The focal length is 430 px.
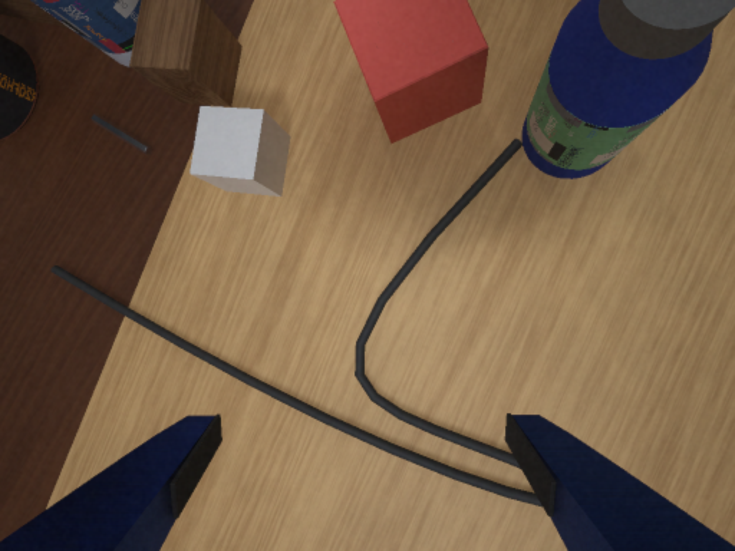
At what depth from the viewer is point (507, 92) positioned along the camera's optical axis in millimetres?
210

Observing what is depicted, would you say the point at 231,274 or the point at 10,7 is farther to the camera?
the point at 10,7

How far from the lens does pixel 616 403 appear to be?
19.3 centimetres

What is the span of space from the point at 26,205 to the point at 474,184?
0.272m

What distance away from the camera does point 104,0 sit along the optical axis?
0.679 feet

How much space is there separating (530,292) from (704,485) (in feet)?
0.357

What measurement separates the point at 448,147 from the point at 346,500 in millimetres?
186

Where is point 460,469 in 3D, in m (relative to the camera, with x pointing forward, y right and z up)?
(0.205, 0.045, -0.094)

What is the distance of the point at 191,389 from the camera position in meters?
0.236

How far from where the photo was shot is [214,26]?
0.215m

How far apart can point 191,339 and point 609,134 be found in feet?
0.722

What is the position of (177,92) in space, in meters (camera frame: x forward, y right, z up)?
(0.232, -0.104, 0.100)

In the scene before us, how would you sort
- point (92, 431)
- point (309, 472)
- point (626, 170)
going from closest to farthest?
point (626, 170) → point (309, 472) → point (92, 431)

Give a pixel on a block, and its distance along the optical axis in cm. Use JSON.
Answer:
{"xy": [240, 151], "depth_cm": 20.1}

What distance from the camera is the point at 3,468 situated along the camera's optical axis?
0.258 meters

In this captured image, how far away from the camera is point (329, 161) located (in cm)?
22.7

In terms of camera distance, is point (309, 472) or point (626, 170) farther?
point (309, 472)

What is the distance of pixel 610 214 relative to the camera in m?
0.198

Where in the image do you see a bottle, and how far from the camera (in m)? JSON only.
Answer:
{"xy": [615, 78], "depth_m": 0.124}
